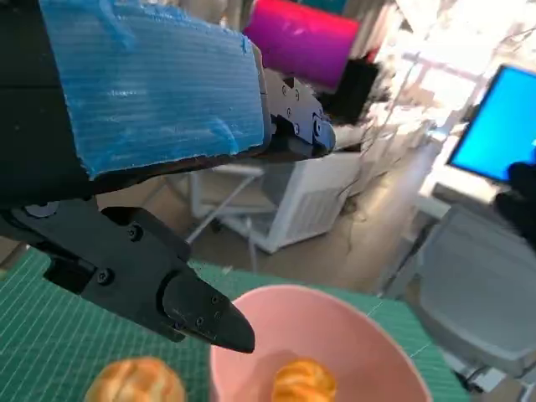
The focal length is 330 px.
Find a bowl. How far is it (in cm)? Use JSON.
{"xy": [335, 331], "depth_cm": 36.2}
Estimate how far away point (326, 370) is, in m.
0.326
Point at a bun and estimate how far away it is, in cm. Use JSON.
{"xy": [138, 383], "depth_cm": 25.6}
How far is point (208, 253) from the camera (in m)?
1.598
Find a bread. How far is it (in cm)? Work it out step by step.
Pixel: (303, 381)
Endpoints: (274, 380), (335, 380)
Span in the image = 335 - 274 = 61 px
True span ≈ 6.1 cm
Depth = focal length · true span / span in the image = 330 · 6.1 / 61 = 33.0 cm
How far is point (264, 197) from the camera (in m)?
1.468
